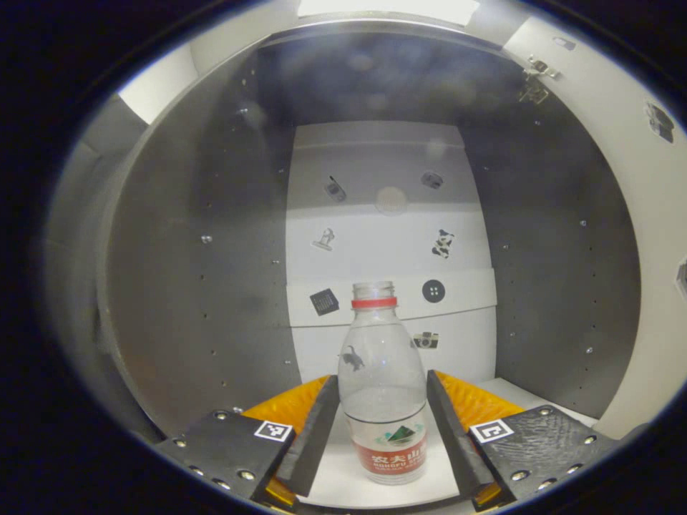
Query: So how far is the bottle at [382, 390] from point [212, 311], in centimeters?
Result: It's about 14.6 cm.
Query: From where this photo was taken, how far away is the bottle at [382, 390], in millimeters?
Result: Depth: 112 mm.
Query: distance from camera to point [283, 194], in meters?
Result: Its depth is about 0.388 m.
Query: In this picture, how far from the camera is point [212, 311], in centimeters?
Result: Point [212, 311] sits about 16.4 cm away.
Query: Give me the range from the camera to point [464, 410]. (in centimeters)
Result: Depth: 7.9 cm.
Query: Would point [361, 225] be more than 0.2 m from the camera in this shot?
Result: yes
